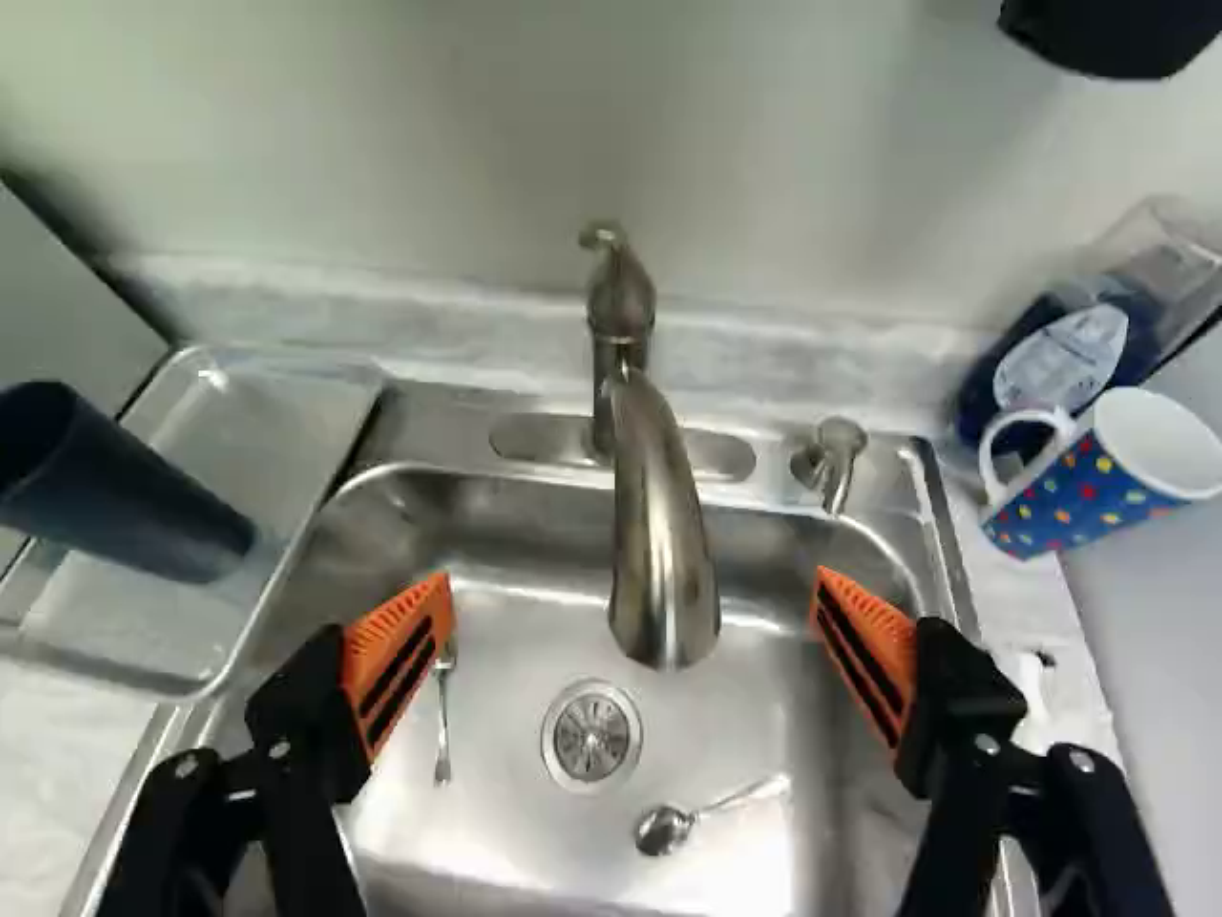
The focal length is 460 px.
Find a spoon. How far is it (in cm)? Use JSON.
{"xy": [663, 826], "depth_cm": 47.6}
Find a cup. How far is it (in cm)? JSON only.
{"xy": [1138, 457], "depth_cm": 29.3}
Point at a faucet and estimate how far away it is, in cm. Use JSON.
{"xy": [663, 616], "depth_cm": 18.9}
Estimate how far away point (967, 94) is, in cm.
27.3
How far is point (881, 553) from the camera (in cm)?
41.5
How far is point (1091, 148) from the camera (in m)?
0.286
